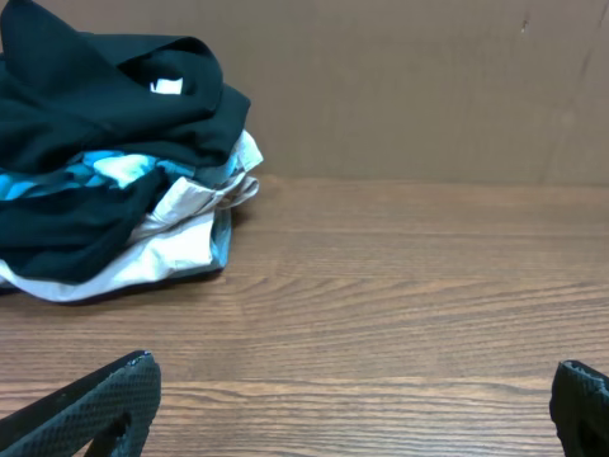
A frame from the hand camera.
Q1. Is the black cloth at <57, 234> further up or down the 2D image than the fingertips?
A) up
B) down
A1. A)

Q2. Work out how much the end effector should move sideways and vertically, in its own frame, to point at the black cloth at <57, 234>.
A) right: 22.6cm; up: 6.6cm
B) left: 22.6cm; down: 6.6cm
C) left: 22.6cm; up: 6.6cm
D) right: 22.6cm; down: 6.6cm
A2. B)

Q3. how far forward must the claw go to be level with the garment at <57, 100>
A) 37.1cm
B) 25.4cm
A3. B)

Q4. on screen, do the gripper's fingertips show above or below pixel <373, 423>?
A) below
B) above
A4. B)

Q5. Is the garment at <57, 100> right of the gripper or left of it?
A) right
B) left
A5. B)

